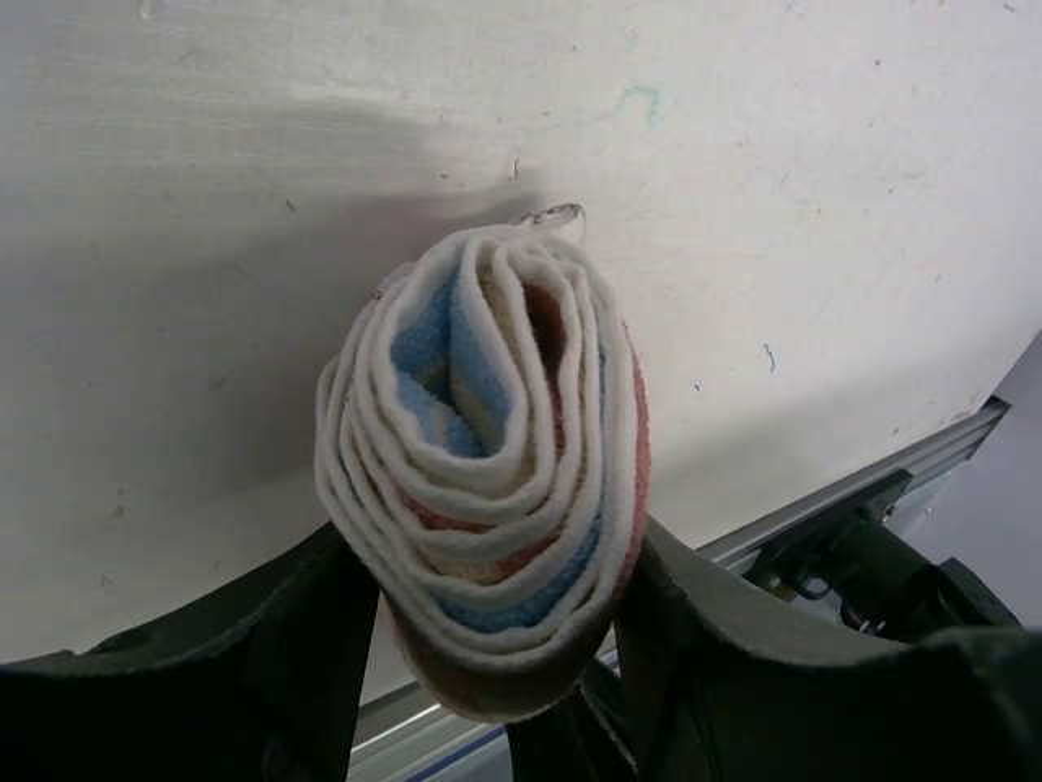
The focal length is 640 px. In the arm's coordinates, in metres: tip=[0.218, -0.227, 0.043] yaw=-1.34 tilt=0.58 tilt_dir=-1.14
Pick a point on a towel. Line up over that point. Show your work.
Towel: pixel (482, 456)
Where the gripper would land: (427, 412)
Gap right in the picture ≈ -0.015 m, after correcting for the viewing angle (in raw pixels, the point is right of the landing spot)
Gap up in the picture ≈ 0.045 m, after correcting for the viewing angle (in raw pixels, the point is below the landing spot)
Picture right, in the arm's axes = (cos(yaw), sin(yaw)) = (cos(-1.34), sin(-1.34)) = (0.229, -0.973)
Picture up, in the arm's axes = (-sin(yaw), cos(yaw)) = (0.973, 0.229)
Move = gap right * picture right + gap up * picture up = -0.015 * (0.229, -0.973) + 0.045 * (0.973, 0.229) = (0.040, 0.025) m
Goal = tip + move = (0.218, -0.227) + (0.040, 0.025) = (0.258, -0.202) m
Distance to move = sqrt(0.040^2 + 0.025^2) = 0.047 m
Lined up already (within 0.02 m)? 0.047 >= 0.02, so no
